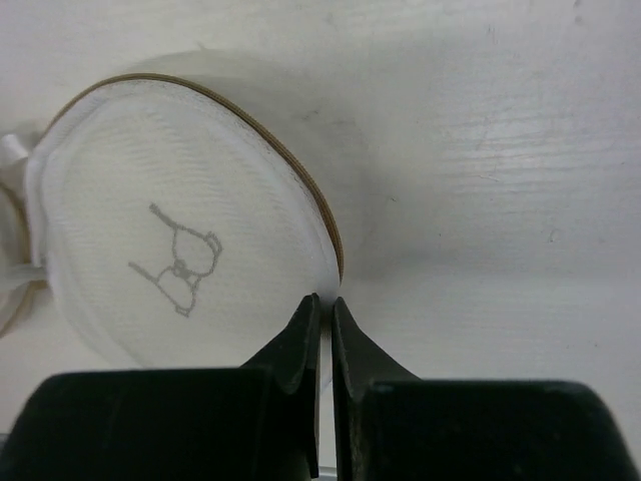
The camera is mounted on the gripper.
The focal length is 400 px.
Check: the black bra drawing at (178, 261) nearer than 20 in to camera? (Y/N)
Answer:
Y
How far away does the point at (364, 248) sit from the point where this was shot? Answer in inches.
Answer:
The point at (364, 248) is at a depth of 6.5 in.
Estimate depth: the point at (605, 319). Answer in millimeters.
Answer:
The point at (605, 319) appears at a camera distance of 160 mm.
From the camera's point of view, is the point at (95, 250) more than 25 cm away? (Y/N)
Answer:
N
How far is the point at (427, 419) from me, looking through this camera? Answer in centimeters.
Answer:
The point at (427, 419) sits 3.1 cm from the camera.
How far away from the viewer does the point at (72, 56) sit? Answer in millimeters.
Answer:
From the viewpoint of this photo, the point at (72, 56) is 148 mm away.
